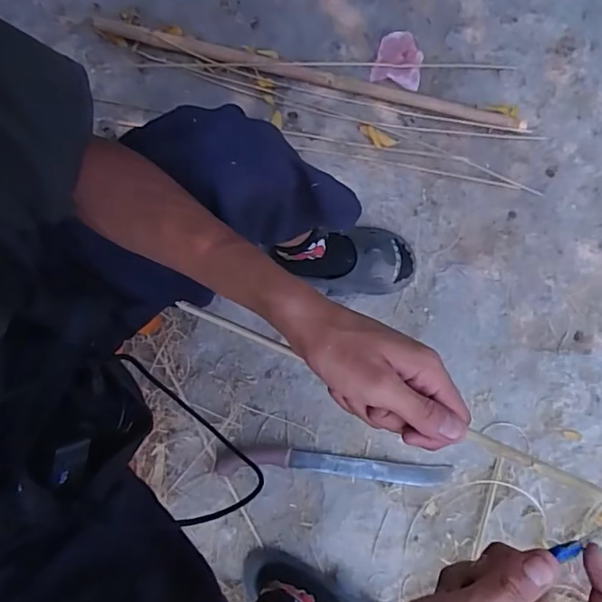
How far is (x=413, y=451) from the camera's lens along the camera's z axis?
3.153 ft

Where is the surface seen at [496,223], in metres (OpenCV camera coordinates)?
(0.397, -0.158, 1.050)

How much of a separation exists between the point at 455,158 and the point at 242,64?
49.5cm

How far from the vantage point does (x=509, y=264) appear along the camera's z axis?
3.403 feet

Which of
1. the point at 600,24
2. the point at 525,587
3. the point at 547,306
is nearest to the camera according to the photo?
the point at 525,587

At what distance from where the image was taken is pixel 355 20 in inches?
45.57

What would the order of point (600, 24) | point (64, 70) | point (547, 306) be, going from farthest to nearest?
1. point (600, 24)
2. point (547, 306)
3. point (64, 70)

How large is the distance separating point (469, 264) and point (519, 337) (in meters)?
0.171

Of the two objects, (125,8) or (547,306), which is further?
(125,8)

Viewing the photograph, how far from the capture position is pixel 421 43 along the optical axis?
3.740 feet

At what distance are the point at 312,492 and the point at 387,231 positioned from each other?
51.8 centimetres

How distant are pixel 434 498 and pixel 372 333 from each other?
0.703 m

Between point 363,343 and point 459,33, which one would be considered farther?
point 459,33

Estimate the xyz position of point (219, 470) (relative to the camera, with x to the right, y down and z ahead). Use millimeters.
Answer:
(-145, 302, 921)

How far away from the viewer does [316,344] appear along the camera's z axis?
1.117ft

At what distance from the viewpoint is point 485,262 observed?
3.385 feet

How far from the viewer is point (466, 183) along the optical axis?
3.512 ft

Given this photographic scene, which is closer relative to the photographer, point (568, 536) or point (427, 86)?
point (568, 536)

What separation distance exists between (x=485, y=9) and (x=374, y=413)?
1.118 m

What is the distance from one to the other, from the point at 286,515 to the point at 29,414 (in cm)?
61.5

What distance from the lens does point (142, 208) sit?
417mm

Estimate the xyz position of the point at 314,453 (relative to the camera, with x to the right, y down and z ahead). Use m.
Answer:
(0.024, 0.277, 0.935)

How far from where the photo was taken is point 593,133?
1.091 m
